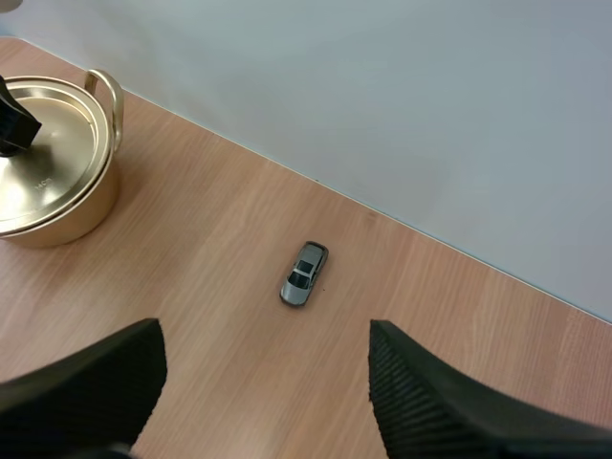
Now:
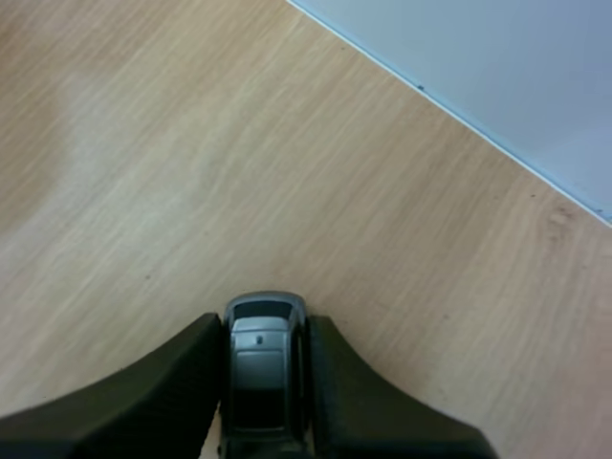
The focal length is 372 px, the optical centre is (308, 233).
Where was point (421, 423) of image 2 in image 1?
on the gripper
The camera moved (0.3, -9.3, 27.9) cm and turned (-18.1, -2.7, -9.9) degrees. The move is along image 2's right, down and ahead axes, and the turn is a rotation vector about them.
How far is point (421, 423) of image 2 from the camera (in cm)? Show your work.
Same point in image 1: it moves with the camera, so can't triangulate
Depth by eye ≈ 5.7 cm
